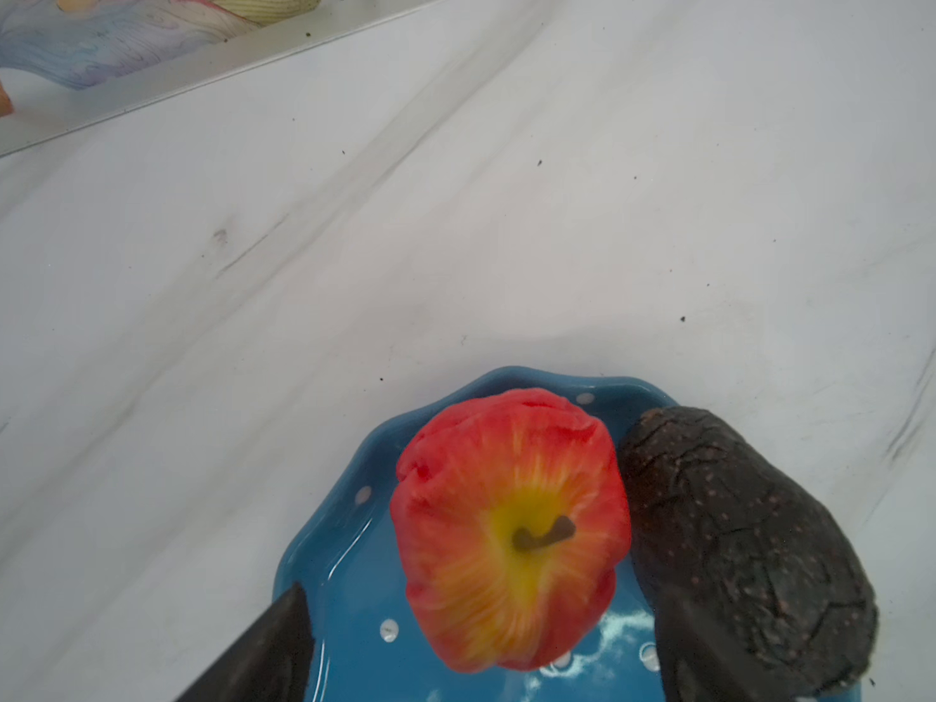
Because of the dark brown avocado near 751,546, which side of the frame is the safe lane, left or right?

left

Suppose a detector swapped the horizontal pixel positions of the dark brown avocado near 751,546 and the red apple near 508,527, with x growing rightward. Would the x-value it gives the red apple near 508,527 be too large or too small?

too large

